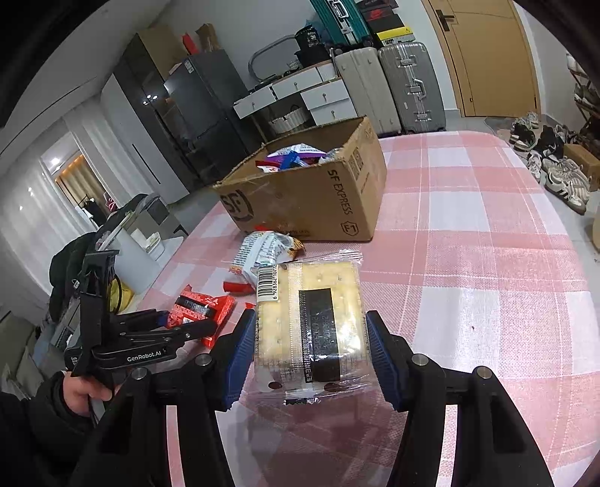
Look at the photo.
Input: How far is the spot at pixel column 345, row 226 from me, looking through this camera?
Output: About 25.7 cm.
Input: Is the spot at pixel column 468, row 171 nearer the camera than the spot at pixel column 118, row 321, or is it the reverse?
Output: The spot at pixel column 118, row 321 is closest.
Input: depth from camera for the box at column 311, row 202
Output: About 24.8 cm from the camera.
Input: What's the straight distance from the box at column 311, row 202 over to the spot at pixel column 431, row 230?
Output: approx 14.0 cm
Input: the depth at the spot at pixel column 213, row 144?
Output: The camera is 212.2 cm from the spot at pixel column 213, row 144.
Input: Estimate the distance between the camera and the spot at pixel column 431, row 230.
Output: Looks like 23.4 cm.
